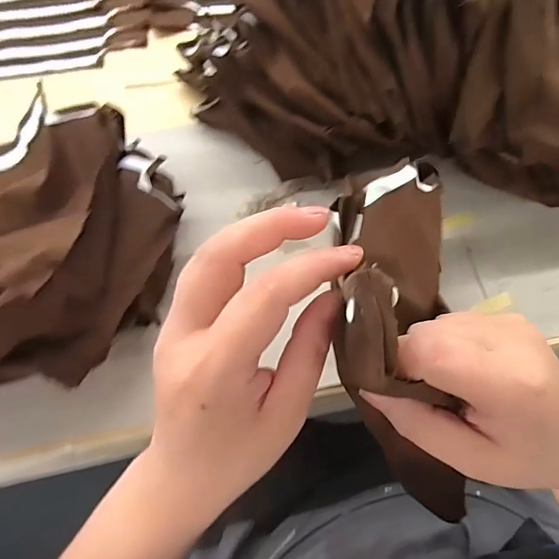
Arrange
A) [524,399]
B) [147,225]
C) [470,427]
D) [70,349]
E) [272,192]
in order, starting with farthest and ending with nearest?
[272,192], [147,225], [70,349], [470,427], [524,399]

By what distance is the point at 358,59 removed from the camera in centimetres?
40.4

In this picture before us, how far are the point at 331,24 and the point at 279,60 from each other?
0.212ft

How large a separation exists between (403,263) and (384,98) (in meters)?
0.189

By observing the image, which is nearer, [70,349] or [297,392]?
[297,392]

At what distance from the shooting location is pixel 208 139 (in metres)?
0.563

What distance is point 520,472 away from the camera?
0.573ft

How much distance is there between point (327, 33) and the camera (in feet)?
1.413

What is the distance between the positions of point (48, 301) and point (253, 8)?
0.338m

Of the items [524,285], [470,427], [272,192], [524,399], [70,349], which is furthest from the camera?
[524,285]

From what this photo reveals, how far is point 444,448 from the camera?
18.5 centimetres

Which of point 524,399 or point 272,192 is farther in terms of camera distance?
point 272,192

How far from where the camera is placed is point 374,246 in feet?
1.021

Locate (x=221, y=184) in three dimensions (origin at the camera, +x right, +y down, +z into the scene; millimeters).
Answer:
(-64, -116, 542)

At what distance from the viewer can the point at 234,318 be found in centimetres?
17.6

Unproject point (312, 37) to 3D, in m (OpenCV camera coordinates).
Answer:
(0.037, -0.251, 0.437)

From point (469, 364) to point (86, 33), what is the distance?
0.740 m

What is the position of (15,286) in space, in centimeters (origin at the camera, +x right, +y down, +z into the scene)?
(-17.3, 0.3, 33.8)

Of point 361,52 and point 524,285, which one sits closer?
point 361,52

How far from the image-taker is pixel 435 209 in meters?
0.380

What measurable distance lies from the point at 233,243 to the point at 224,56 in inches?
14.11

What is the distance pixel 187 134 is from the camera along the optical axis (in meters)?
0.565
